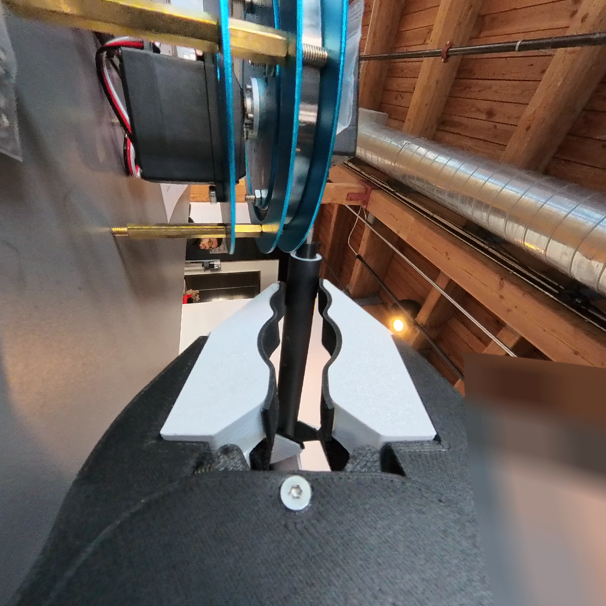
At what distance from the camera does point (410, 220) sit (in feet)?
7.802

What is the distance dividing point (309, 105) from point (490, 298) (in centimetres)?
205.3

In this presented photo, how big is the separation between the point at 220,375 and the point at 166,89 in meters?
0.084

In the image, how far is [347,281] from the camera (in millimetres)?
4778

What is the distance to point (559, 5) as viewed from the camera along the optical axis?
5.688ft

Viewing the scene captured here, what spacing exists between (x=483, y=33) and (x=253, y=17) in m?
3.337

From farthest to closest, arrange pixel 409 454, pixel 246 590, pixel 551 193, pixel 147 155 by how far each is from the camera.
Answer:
1. pixel 551 193
2. pixel 147 155
3. pixel 409 454
4. pixel 246 590

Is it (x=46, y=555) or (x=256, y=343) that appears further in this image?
(x=256, y=343)

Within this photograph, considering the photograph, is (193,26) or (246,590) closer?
(246,590)

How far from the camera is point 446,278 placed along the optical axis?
235.5 centimetres

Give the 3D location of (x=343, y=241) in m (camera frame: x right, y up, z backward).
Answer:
(0.715, 1.068, -4.682)

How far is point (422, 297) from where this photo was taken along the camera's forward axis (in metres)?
3.053

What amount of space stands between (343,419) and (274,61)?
0.096m

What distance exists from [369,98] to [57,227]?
4.368 meters

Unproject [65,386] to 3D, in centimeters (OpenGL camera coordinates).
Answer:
(-6.2, -2.2, -6.9)

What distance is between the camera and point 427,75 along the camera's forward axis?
2.412 meters

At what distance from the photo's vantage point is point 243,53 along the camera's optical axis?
0.069m

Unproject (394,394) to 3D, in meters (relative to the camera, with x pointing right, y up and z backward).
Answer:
(0.025, -0.025, -0.073)

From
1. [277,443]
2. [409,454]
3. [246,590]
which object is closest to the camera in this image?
[246,590]

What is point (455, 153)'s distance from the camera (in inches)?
72.97

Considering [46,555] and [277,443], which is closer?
[46,555]

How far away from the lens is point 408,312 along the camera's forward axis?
9.410ft

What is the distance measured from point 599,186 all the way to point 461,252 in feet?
2.622
